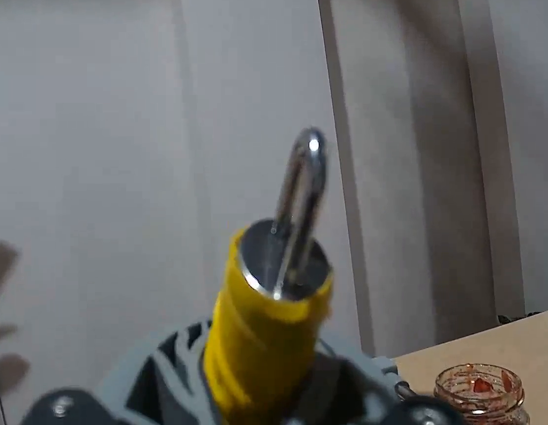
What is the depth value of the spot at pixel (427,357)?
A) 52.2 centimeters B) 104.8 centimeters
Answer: A
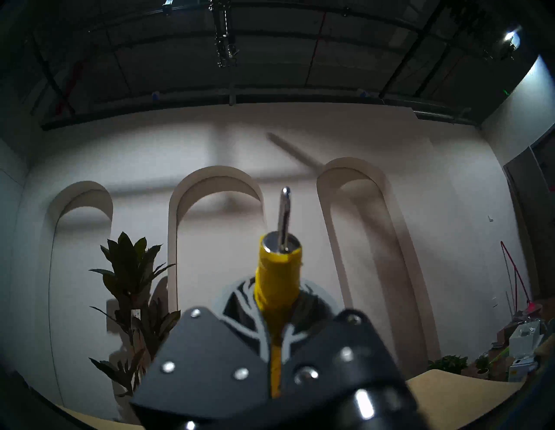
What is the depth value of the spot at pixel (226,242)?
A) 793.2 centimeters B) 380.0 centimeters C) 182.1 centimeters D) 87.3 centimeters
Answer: C
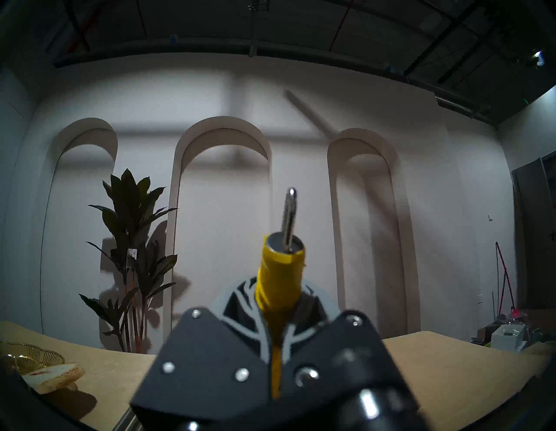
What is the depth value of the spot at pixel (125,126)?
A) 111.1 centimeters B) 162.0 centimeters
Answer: B
